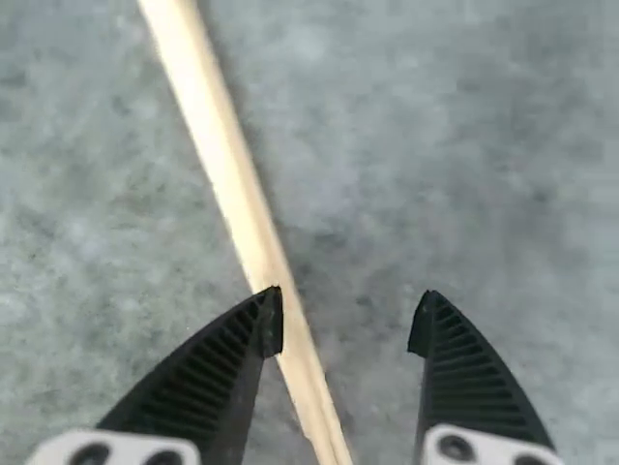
Prompt: which is deeper the point at column 436, row 317 or the point at column 587, row 246
Response: I think the point at column 587, row 246.

Prompt: From the camera, how far is the point at column 116, row 386?
Response: About 5.7 inches.

Prompt: depth of the point at column 484, row 130
Response: Approximately 5.4 inches.

Prompt: What is the direct line distance between the point at column 480, row 146 and the point at column 436, row 317?
Response: Straight line: 2.2 inches.

Prompt: Say how far the point at column 308, row 359 is from the point at column 587, row 246.
Response: Straight line: 4.2 inches.

Prompt: distance from camera to the point at column 308, row 359?
Response: The camera is 6.0 inches from the point at column 308, row 359.

